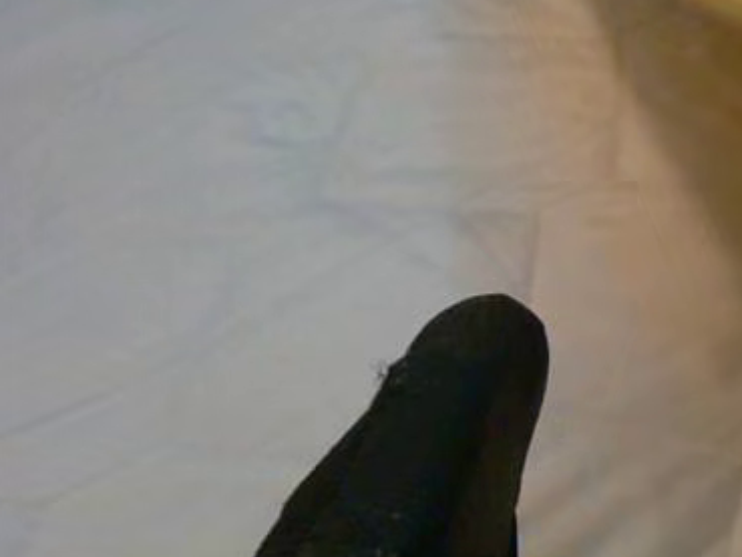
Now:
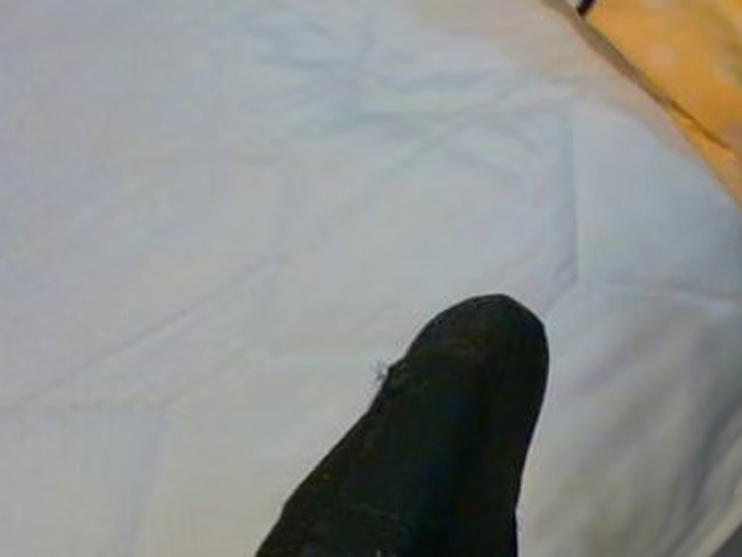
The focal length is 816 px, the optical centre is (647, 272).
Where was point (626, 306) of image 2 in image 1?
[570, 441]
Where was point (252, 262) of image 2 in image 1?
[172, 353]
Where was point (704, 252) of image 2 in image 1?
[665, 386]
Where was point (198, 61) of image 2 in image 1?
[164, 129]
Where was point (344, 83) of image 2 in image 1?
[310, 165]
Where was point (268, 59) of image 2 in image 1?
[237, 133]
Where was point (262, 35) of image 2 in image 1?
[236, 107]
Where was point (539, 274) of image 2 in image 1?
hidden
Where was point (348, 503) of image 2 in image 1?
on the gripper
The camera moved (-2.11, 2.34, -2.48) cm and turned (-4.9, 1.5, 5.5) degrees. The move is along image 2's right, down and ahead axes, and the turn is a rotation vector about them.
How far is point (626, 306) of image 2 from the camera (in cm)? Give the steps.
In image 1: (570, 441)
Lens distortion: small
Without the rotation = (570, 441) rotated by (4.9, -1.5, -5.5) degrees = (563, 377)
Disparity in y = 377 - 306 = 71 px
Pixels from centre = 377 - 272 = 105 px
Depth = (focal length * move down - pixels from centre * move ahead) / disparity = (816 * 2.34 - 105 * (-2.48)) / 71 = (1909.44 - (-260.4)) / 71 = 2169.84 / 71 = 30.6 cm
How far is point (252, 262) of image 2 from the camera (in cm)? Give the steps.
In image 1: (172, 353)
Lens distortion: small
Without the rotation = (172, 353) rotated by (4.9, -1.5, -5.5) degrees = (153, 330)
Disparity in x = 153 - 252 = -99 px
Pixels from centre = 153 - 647 = -494 px
Depth = (focal length * move right - pixels from centre * move ahead) / disparity = (816 * (-2.11) - (-494) * (-2.48)) / (-99) = (-1721.76 - 1225.12) / (-99) = -2946.88 / (-99) = 29.8 cm
